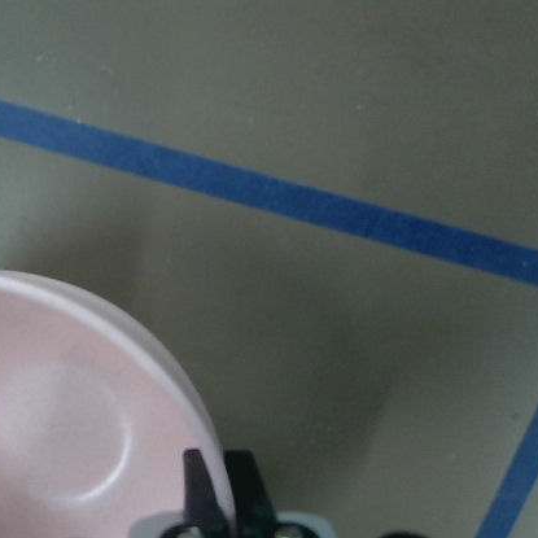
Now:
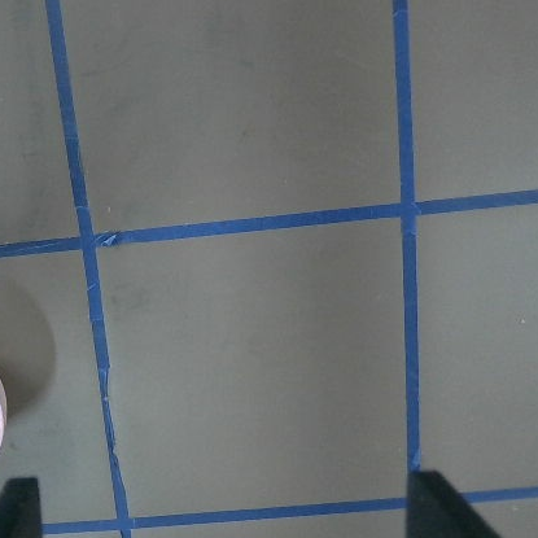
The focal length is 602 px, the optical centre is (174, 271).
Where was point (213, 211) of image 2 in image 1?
[153, 116]
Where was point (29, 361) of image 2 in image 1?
out of view
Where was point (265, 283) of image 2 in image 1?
[212, 332]
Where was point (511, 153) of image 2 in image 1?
out of view
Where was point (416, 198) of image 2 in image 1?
out of view
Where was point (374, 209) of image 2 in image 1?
[535, 259]
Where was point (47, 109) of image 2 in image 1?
out of view
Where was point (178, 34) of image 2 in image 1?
out of view
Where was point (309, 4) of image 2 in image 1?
out of view
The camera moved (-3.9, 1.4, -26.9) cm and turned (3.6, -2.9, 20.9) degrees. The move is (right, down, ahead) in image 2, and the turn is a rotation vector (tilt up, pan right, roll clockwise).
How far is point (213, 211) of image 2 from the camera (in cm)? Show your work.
Same point in image 1: (153, 116)
Lens distortion: small
Without the rotation = (153, 116) rotated by (-3.6, 2.9, -20.9) degrees = (137, 167)
Parallax in x = 137 - 213 = -76 px
Pixels from centre = 137 - 174 = -37 px
Depth = (focal length * move right - pixels from centre * move ahead) / parallax = (602 * (-3.9) - (-37) * (-26.9)) / (-76) = (-2347.8 - 995.3) / (-76) = -3343.1 / (-76) = 44.0 cm
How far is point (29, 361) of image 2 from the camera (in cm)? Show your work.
Same point in image 1: out of view, so can't triangulate
Estimated depth: about 47.3 cm
